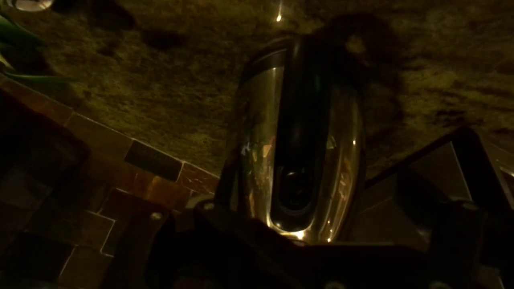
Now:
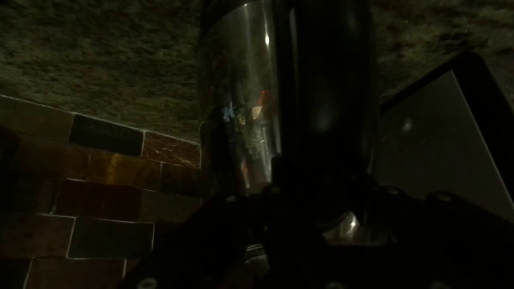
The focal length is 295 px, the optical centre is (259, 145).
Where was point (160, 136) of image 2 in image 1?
[195, 168]
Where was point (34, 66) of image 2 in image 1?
[116, 99]
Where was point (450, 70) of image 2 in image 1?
[450, 142]
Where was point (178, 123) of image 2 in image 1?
[211, 159]
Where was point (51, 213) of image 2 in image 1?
[98, 213]
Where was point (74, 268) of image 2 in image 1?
[104, 263]
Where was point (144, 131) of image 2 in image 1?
[183, 162]
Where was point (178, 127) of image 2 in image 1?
[211, 162]
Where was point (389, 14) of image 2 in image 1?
[389, 89]
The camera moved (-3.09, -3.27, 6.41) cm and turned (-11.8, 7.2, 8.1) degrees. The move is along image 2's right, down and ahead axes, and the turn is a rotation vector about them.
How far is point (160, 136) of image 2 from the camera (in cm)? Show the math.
In image 1: (195, 168)
Lens distortion: small
Without the rotation = (195, 168) rotated by (11.8, -7.2, -8.1) degrees = (154, 119)
Parallax in y = 119 - 136 = -17 px
Pixels from centre = 119 - 145 = -26 px
Depth = (focal length * move down - pixels from centre * move ahead) / parallax = (295 * (-3.27) - (-26) * 6.41) / (-17) = (-964.65 - (-166.66)) / (-17) = -797.99 / (-17) = 46.9 cm
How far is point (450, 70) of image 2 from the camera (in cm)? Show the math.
In image 1: (450, 142)
Lens distortion: small
Without the rotation = (450, 142) rotated by (11.8, -7.2, -8.1) degrees = (400, 59)
Parallax in x = 400 - 450 = -50 px
Pixels from centre = 400 - 259 = 141 px
Depth = (focal length * move right - pixels from centre * move ahead) / parallax = (295 * (-3.09) - 141 * 6.41) / (-50) = (-911.55 - 903.81) / (-50) = -1815.36 / (-50) = 36.3 cm
